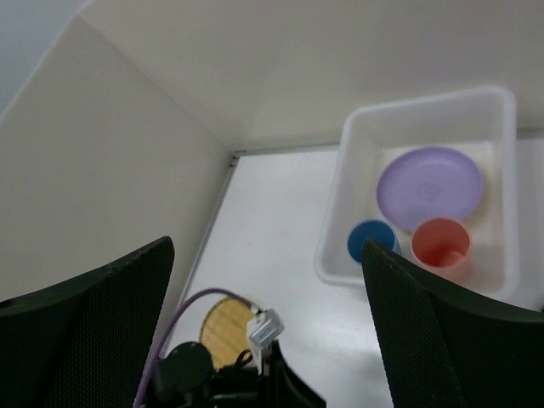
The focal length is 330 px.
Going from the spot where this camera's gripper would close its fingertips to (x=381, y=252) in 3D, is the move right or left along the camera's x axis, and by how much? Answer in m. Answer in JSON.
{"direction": "right", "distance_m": 0.043}

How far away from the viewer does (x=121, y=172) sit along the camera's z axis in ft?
2.697

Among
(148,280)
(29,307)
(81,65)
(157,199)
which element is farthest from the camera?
(157,199)

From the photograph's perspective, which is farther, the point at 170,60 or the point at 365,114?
the point at 170,60

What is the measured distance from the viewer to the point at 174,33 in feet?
2.276

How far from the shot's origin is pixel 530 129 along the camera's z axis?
64.5 cm

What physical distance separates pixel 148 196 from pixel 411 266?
86.9cm

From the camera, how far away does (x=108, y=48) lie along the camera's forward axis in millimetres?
787

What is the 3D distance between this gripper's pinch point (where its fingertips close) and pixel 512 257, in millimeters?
462

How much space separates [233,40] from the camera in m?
0.666

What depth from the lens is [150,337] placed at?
12.2 centimetres

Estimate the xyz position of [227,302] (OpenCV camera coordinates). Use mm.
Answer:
(-129, 248, 823)

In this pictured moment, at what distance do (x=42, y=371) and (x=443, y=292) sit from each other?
93mm

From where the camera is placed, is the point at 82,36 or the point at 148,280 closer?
the point at 148,280

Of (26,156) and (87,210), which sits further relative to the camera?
(87,210)

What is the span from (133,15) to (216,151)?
1.508ft

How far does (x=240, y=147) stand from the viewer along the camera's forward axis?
1075 millimetres

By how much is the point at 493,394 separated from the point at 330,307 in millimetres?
661

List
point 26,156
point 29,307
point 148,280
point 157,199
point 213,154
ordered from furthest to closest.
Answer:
point 213,154
point 157,199
point 26,156
point 148,280
point 29,307

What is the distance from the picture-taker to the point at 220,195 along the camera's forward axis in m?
1.040

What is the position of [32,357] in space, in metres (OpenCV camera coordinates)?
(-0.048, 0.031, 0.065)

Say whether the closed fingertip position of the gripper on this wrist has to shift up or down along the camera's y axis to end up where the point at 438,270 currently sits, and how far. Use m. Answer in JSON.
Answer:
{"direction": "down", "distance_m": 0.085}

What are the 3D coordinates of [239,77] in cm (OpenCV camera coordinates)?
(-9.2, -28.4, 76.4)

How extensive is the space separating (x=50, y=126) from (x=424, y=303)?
824 millimetres

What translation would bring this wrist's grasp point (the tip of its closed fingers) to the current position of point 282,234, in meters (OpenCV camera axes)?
(0.014, 0.063, 0.693)

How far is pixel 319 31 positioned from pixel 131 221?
62.5 cm

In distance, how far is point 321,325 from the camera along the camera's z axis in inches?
26.95
